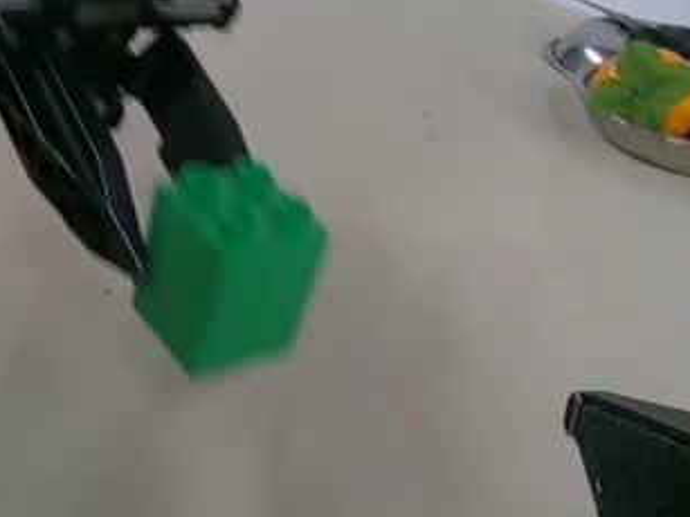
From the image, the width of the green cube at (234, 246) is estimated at 41 mm.
